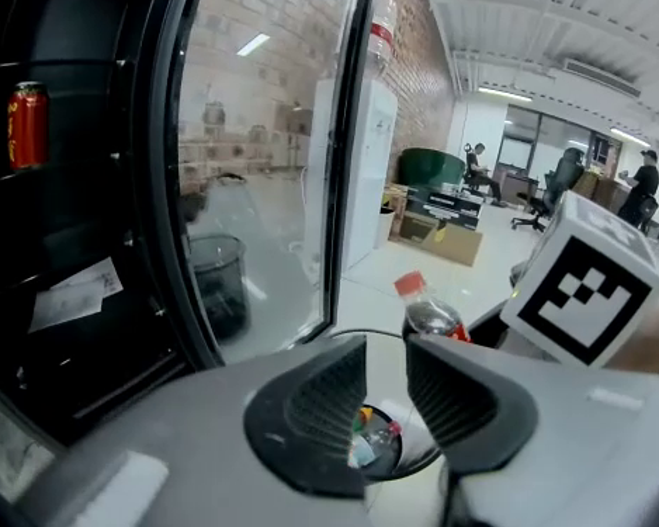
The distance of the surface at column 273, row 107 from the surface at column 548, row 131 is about 5737 mm.
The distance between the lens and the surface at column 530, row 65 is 1464 mm.
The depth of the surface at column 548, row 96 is 1939 mm.
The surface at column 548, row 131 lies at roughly 2446 mm from the camera.
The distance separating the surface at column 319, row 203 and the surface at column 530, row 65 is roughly 4328 mm.
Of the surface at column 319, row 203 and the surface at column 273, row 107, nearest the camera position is the surface at column 273, row 107.
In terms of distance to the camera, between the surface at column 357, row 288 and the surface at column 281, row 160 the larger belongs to the surface at column 357, row 288.
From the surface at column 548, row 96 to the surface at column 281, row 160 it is 5478 mm.
